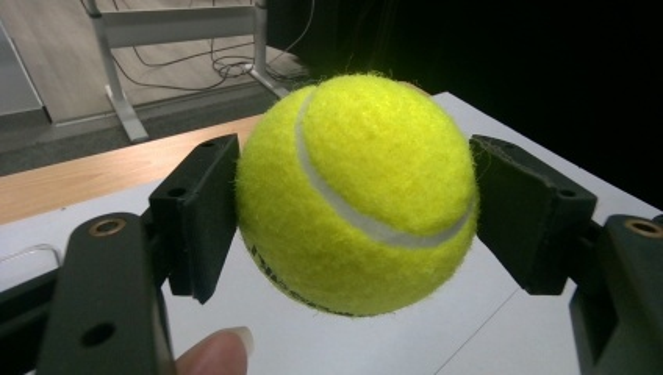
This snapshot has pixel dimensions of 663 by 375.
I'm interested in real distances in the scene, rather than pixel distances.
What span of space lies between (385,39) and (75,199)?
1419 millimetres

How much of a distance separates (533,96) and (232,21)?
4.832ft

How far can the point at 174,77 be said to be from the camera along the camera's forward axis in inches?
77.08

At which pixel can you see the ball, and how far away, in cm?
(355, 191), 6.4 cm

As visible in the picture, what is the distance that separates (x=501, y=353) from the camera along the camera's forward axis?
266 millimetres

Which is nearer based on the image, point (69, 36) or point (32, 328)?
point (32, 328)

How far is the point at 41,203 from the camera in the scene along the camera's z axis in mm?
337

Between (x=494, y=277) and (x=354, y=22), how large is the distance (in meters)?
1.589

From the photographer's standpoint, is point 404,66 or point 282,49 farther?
point 282,49

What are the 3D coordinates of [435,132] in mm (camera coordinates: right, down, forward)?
(22, -12, 72)

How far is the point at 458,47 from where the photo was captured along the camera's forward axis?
1273 mm

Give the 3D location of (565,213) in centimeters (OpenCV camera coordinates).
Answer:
(5.1, 0.6, 7.4)

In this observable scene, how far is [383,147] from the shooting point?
0.066m

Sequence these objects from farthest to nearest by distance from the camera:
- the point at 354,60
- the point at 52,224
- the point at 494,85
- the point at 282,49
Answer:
the point at 282,49 → the point at 354,60 → the point at 494,85 → the point at 52,224

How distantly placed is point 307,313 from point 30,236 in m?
0.243

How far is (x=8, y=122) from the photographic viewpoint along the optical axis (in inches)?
53.85

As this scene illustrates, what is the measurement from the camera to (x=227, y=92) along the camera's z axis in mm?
1912

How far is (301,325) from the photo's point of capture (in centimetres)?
25.8
